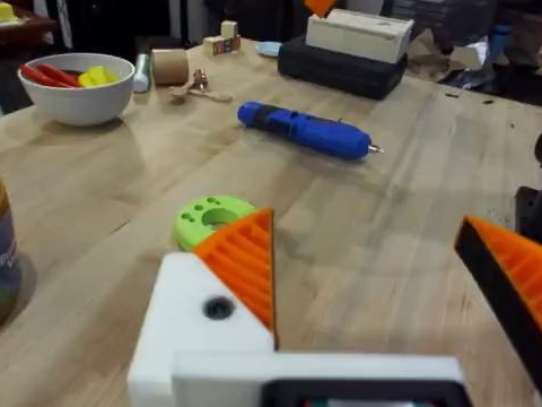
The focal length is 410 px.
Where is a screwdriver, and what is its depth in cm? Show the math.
Pixel: (300, 128)
Edges: (301, 146), (311, 115)
Span in the image = sqrt((311 - 301)**2 + (146 - 115)**2) = 33 px
Real span ~ 4.5 cm
Distance = focal length * real span / span in the image = 410 * 4.5 / 33 = 55.9 cm
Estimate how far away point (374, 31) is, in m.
0.767
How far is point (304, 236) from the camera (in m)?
0.442
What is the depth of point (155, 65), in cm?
71.9
